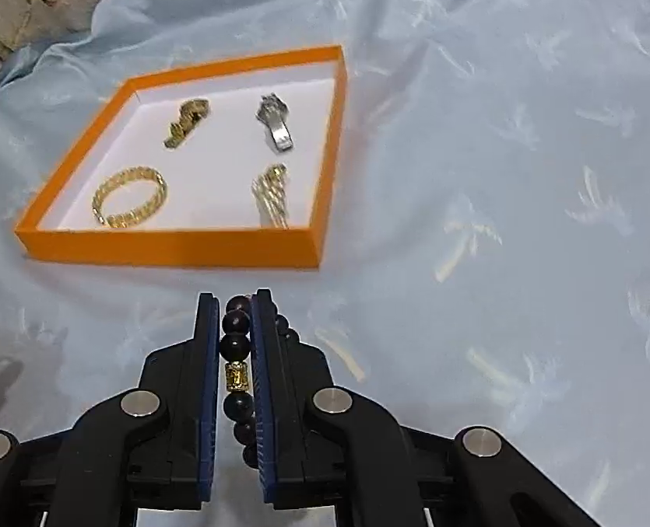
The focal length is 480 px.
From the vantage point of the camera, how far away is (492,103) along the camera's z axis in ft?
1.071

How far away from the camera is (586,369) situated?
0.192 m

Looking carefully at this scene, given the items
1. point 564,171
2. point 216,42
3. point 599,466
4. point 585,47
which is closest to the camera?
point 599,466

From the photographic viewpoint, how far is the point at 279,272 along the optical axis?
0.855 feet

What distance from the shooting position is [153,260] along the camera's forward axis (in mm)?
272

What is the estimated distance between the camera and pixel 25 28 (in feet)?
1.719

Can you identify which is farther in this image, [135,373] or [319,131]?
[319,131]

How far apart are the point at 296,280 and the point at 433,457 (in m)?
0.186

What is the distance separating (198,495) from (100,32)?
1.876ft

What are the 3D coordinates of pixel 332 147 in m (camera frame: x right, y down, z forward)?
(0.006, -0.072, 0.297)

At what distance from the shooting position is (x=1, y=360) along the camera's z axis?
24.1cm

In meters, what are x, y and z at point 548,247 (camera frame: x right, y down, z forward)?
(0.121, -0.005, 0.240)

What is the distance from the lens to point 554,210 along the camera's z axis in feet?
0.837

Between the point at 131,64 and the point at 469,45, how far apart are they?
13.84 inches

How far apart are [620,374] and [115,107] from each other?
1.389ft

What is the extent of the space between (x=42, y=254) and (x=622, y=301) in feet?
1.150

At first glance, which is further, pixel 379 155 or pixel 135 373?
pixel 379 155

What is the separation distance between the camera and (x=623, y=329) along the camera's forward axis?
0.200 meters

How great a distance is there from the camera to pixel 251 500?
0.594ft

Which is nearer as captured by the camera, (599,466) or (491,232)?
(599,466)

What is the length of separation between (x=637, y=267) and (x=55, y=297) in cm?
34.0

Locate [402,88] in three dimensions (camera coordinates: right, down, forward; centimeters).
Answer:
(6.1, -12.7, 33.9)

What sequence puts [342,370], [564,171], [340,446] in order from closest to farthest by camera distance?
[340,446]
[342,370]
[564,171]
